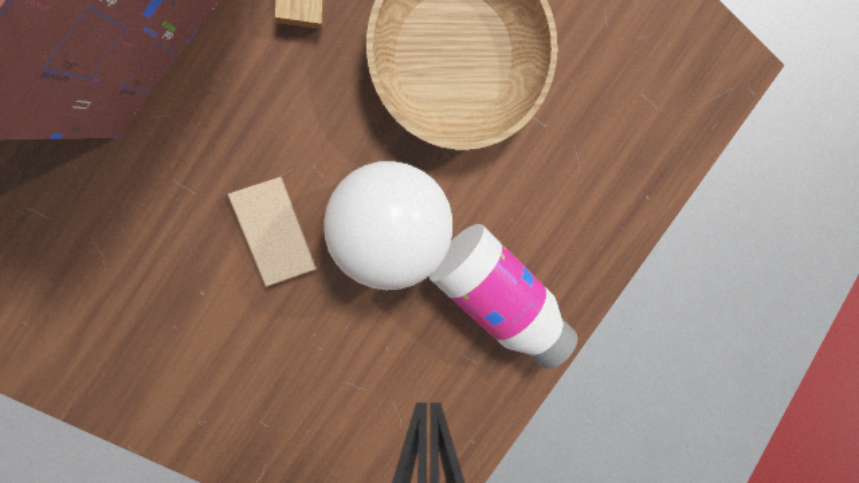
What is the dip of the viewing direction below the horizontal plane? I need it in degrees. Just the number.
74
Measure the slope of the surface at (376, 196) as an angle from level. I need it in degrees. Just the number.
38
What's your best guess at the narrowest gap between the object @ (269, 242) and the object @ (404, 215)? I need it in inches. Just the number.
0.8
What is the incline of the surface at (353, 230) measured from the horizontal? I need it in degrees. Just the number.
37
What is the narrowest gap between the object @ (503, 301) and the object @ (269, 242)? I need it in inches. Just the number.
2.5
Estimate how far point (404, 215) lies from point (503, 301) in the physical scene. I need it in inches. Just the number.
3.2
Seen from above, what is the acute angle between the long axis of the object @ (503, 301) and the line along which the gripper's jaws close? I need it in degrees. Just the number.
44
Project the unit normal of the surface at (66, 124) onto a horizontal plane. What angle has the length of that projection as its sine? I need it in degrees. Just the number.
90
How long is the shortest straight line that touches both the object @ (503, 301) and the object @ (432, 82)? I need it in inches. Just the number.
1.7
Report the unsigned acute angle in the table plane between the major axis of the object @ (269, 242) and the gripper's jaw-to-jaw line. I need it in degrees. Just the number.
72
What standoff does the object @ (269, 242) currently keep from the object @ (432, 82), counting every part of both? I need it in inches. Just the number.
2.7
